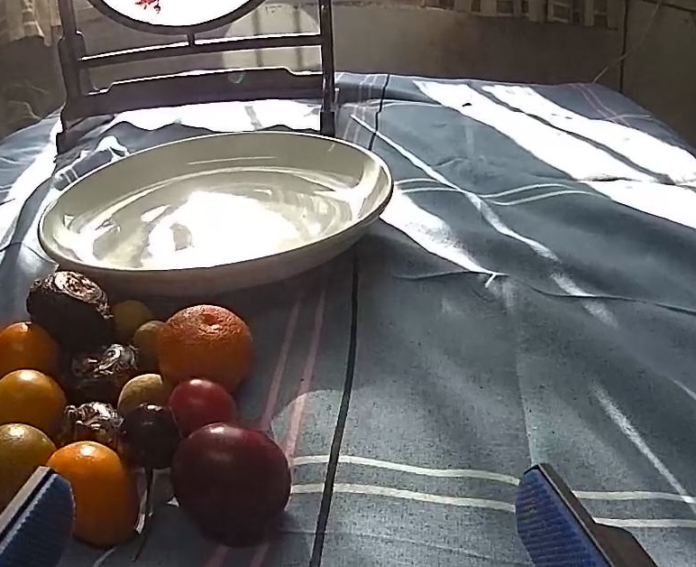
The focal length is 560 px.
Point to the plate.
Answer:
[204,265]

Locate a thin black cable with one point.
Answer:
(330, 469)

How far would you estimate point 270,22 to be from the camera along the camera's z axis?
4.169 feet

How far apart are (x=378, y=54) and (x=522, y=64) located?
34.3 cm

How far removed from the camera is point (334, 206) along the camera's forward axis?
0.41m

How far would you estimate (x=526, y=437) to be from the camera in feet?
0.72

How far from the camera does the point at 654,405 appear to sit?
0.23 meters

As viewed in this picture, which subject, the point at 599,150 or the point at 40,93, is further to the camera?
the point at 40,93

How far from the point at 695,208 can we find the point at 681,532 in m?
0.34

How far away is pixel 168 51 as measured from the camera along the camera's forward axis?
640 mm

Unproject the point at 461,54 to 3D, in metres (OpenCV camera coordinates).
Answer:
(0.271, -0.534, 1.208)

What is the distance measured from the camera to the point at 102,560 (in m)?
0.16

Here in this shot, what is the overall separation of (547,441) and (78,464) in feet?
0.60

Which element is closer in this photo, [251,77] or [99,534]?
[99,534]

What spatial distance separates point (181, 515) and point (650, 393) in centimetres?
21.8

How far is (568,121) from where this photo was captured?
2.175 feet

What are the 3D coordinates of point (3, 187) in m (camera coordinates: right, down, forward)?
(-0.374, -0.111, 0.519)

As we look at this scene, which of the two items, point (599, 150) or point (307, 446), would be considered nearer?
point (307, 446)

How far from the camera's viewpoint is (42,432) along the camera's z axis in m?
0.19

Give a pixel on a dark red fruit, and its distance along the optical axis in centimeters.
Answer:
[231,482], 17.0 centimeters
